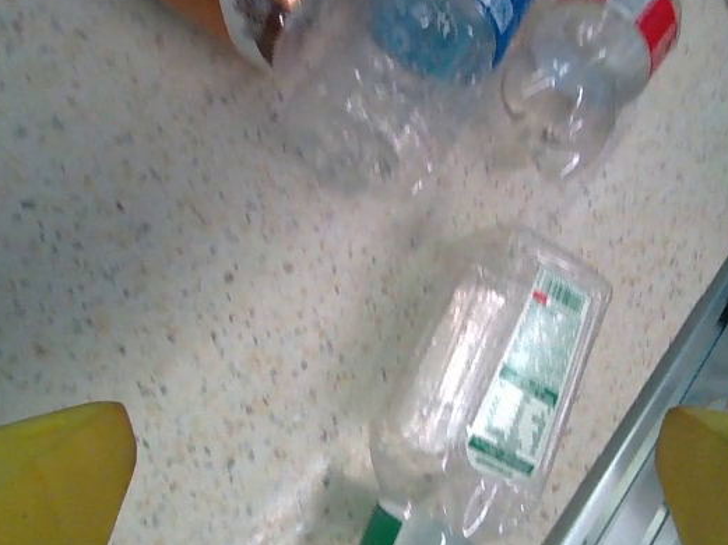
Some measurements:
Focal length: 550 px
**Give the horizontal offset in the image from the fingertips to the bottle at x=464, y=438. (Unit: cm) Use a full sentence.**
The left-right offset of the bottle at x=464, y=438 with respect to the end effector is 2.4 centimetres right.

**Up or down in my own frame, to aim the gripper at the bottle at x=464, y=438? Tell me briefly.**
Shift down.

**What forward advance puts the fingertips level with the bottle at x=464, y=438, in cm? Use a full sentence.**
Counting only the direction the gripper points, the bottle at x=464, y=438 is ahead of the jaw tips by 6.2 centimetres.

